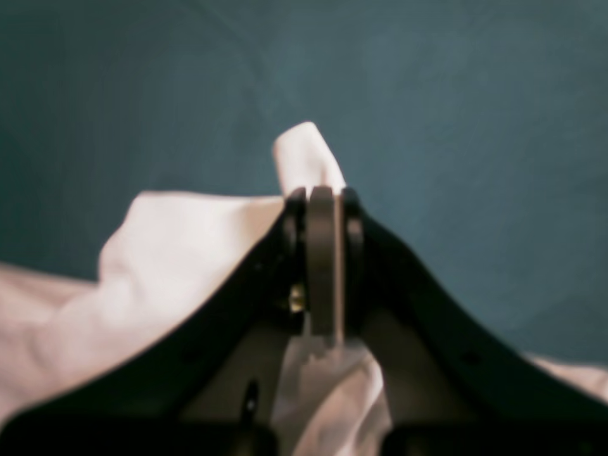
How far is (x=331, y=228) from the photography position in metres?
0.096

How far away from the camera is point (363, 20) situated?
0.171 meters

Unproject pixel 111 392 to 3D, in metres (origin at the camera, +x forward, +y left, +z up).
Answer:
(0.051, 0.027, -0.023)

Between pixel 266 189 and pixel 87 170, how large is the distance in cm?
12.4

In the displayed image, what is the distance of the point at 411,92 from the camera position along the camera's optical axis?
161 mm

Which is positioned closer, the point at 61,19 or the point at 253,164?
the point at 253,164

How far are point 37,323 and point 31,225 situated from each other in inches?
2.51

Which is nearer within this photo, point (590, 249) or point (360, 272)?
point (360, 272)

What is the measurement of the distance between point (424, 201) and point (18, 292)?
0.255m

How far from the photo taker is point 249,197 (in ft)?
0.605

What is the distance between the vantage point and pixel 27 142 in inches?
9.80

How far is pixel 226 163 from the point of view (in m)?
0.192

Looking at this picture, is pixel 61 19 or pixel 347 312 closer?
pixel 347 312

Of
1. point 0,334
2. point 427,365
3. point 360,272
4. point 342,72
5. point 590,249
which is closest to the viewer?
point 427,365

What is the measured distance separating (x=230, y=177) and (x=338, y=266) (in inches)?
4.39

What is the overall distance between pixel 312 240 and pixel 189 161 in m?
0.132

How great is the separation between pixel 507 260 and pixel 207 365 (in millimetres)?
133

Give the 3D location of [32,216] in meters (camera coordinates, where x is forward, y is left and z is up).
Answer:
(0.239, 0.175, 0.008)

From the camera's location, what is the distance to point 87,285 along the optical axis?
0.715 feet

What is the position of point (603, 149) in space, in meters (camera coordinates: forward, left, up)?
(0.133, -0.124, 0.033)

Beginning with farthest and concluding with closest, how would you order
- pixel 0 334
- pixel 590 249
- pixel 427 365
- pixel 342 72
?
pixel 0 334
pixel 342 72
pixel 590 249
pixel 427 365

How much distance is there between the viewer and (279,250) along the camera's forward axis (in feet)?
0.287

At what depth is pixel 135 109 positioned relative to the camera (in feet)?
0.717
